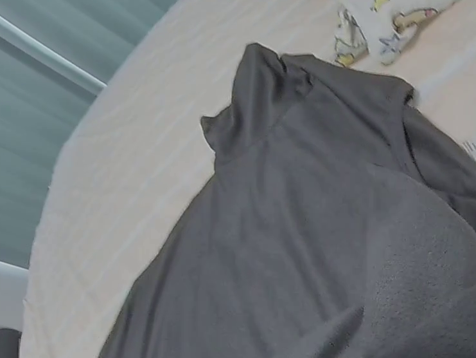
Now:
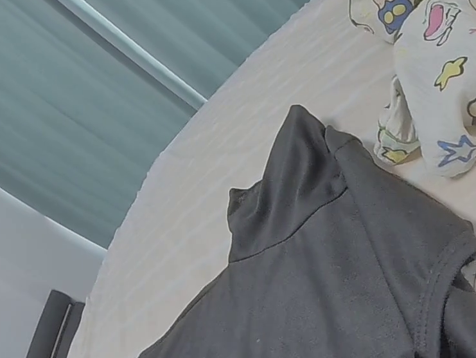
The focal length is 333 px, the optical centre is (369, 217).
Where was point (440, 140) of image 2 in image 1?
[381, 38]
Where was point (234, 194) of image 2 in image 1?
[205, 120]
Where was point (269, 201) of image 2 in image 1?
[243, 114]
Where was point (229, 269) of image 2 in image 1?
[216, 174]
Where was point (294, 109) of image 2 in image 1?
[251, 46]
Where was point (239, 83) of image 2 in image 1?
[151, 53]
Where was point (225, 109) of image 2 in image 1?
[143, 76]
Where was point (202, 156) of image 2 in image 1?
[132, 121]
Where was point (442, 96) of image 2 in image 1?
[377, 14]
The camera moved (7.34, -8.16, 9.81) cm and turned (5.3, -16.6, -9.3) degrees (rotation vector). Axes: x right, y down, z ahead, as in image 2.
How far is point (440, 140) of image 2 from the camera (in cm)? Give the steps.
Same point in image 1: (381, 38)
Lens distortion: too large to triangulate
Depth ≈ 16.5 cm
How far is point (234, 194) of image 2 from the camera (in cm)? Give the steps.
Same point in image 1: (205, 120)
Lens distortion: too large to triangulate
Depth ≈ 33.2 cm
